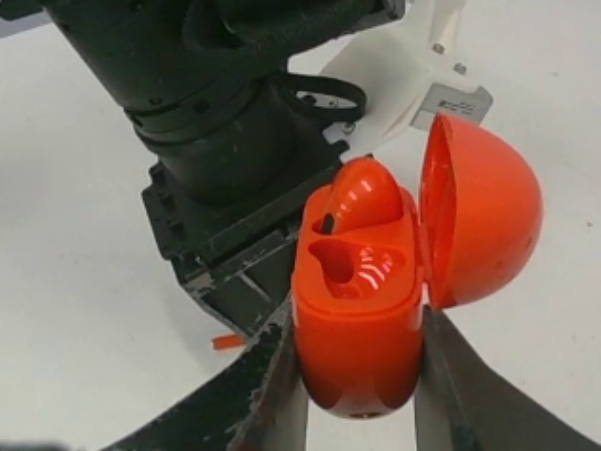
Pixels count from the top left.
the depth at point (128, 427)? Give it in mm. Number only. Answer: 363
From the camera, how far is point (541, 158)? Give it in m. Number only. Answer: 0.489
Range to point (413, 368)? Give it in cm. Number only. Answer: 11.8
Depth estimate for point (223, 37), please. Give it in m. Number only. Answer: 0.265
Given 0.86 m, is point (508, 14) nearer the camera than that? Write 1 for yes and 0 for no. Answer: 1
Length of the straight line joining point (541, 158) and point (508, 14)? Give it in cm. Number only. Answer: 21.4
